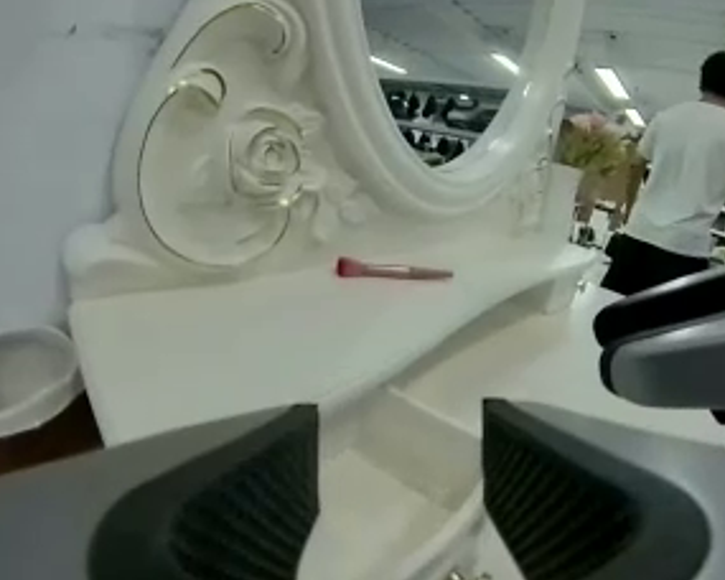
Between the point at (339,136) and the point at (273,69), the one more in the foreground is the point at (273,69).
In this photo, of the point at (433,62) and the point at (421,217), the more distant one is the point at (433,62).
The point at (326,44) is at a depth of 9.3 inches.
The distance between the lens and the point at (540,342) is 19.1 inches.
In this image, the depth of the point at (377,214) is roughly 14.5 inches.
